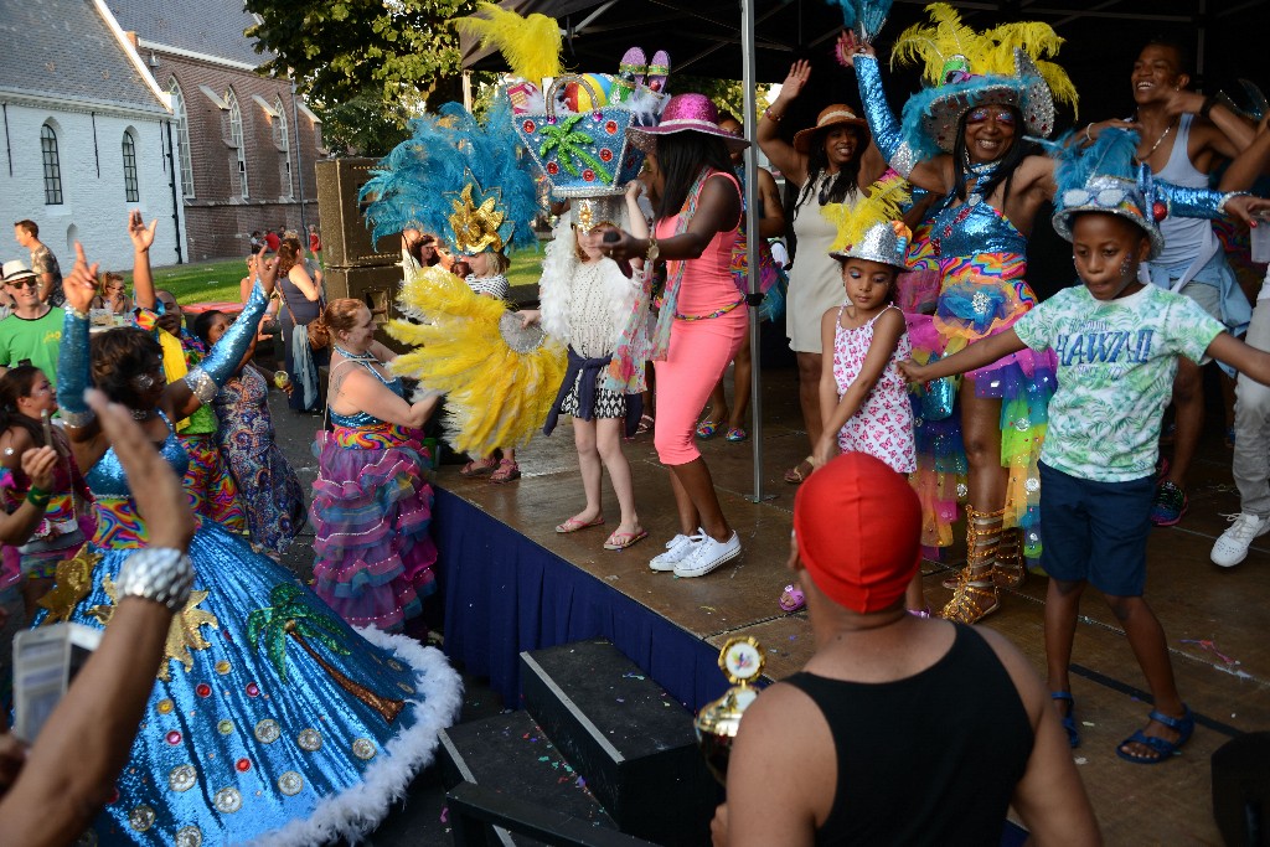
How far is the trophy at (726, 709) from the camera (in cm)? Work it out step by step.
Opposite edges: (753, 638), (707, 766)
Physical size: about 22.8 cm
Size in the image = sqrt((753 - 707)^2 + (766 - 638)^2) = 136 px
Focal length: about 1010 px
Depth = focal length * physical size / size in the image = 1010 * 22.8 / 136 = 169.3 cm
